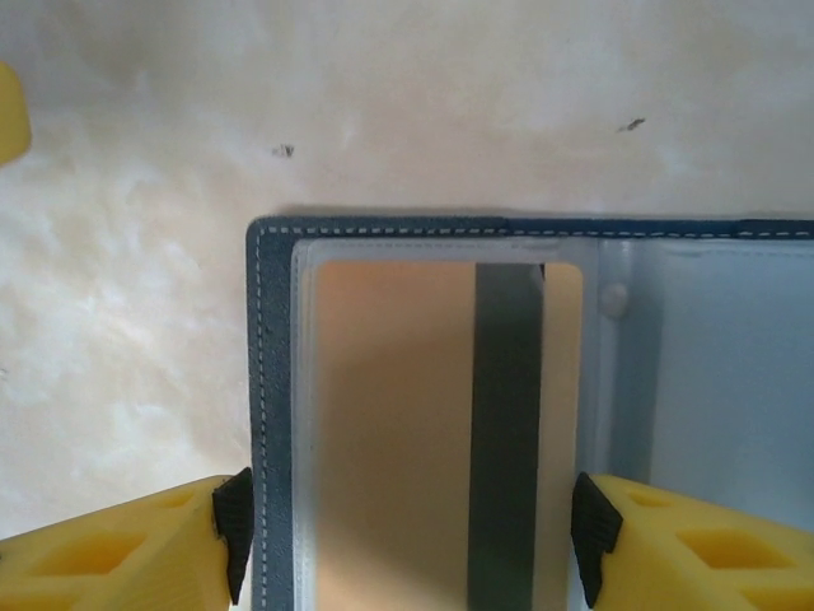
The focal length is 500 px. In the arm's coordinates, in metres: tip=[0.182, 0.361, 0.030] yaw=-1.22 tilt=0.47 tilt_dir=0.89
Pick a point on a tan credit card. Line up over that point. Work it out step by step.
Tan credit card: at (394, 433)
Where the gripper would land: (418, 485)
Offset right in the image ~ -0.006 m
Offset up in the image ~ 0.011 m
Image right, in the arm's axes = (cos(yaw), sin(yaw)) = (cos(-1.22), sin(-1.22)) = (0.344, -0.939)
Image up, in the arm's axes = (-sin(yaw), cos(yaw)) = (0.939, 0.344)
Move = offset right * image right + offset up * image up = -0.006 * (0.344, -0.939) + 0.011 * (0.939, 0.344) = (0.008, 0.009) m
New position = tip + move = (0.182, 0.361) + (0.008, 0.009) = (0.190, 0.370) m
Length of the move = sqrt(0.008**2 + 0.009**2) = 0.012 m
Lined up to begin with (within 0.02 m)? 0.012 < 0.02, so yes
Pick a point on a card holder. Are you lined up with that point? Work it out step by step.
Card holder: at (262, 382)
Where the gripper would land: (418, 485)
Offset right in the image ~ -0.043 m
Offset up in the image ~ 0.017 m
Image right, in the arm's axes = (cos(yaw), sin(yaw)) = (cos(-1.22), sin(-1.22)) = (0.344, -0.939)
Image up, in the arm's axes = (-sin(yaw), cos(yaw)) = (0.939, 0.344)
Move = offset right * image right + offset up * image up = -0.043 * (0.344, -0.939) + 0.017 * (0.939, 0.344) = (0.001, 0.046) m
New position = tip + move = (0.182, 0.361) + (0.001, 0.046) = (0.183, 0.407) m
Length of the move = sqrt(0.001**2 + 0.046**2) = 0.046 m
Lined up (within 0.02 m)? 0.046 >= 0.02, so no
